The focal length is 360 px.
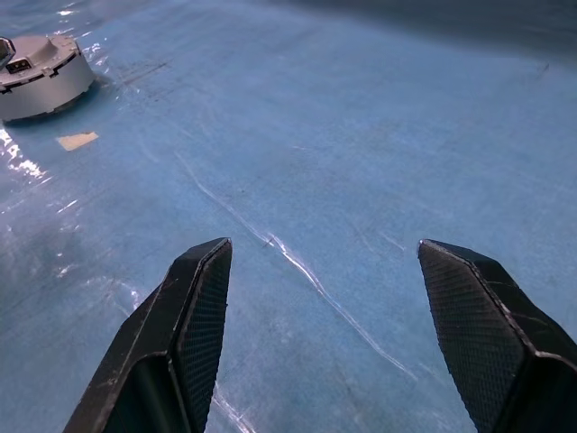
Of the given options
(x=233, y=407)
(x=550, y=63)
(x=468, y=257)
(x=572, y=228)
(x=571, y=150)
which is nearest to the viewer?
(x=468, y=257)

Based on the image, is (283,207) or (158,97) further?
(158,97)

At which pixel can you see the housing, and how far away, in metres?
(41, 87), 0.293 metres

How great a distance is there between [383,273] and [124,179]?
17.3 centimetres

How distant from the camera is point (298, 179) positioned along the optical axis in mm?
213

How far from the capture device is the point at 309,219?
0.193m

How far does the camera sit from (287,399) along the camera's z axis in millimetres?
138

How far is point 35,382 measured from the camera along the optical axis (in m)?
0.155

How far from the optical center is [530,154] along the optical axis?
7.98 inches

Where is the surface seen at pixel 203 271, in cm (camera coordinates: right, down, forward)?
(-1.8, 1.2, 7.9)

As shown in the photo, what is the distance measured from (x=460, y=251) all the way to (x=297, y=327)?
86mm

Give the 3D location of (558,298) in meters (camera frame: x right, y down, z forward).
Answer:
(0.118, 0.035, 0.149)

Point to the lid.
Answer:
(35, 53)

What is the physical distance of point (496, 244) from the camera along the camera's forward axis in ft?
0.554

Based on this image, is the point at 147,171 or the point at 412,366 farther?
the point at 147,171

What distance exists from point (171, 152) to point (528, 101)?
24.3 centimetres

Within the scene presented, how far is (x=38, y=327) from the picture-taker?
0.173 m

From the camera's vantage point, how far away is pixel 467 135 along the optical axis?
21.9cm

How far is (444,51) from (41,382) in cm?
34.7
